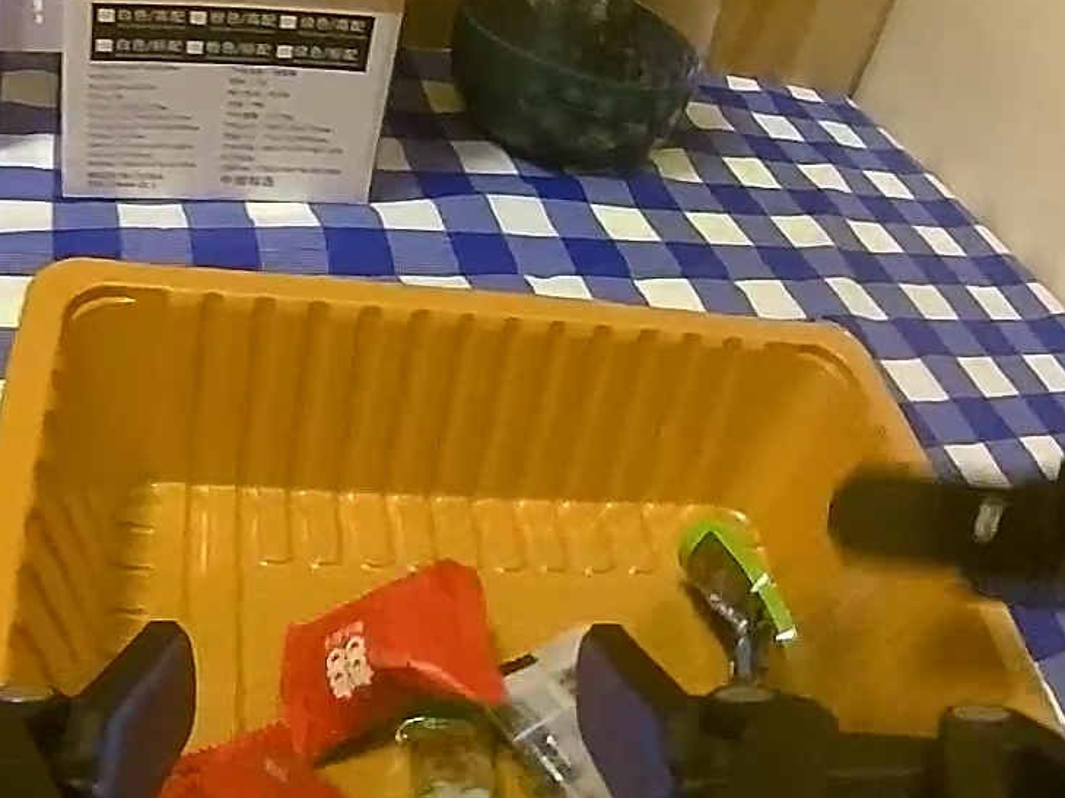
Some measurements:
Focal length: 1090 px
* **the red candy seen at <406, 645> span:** 5.6 cm
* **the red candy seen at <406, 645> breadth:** 3.3 cm
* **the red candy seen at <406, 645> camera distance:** 26.5 cm
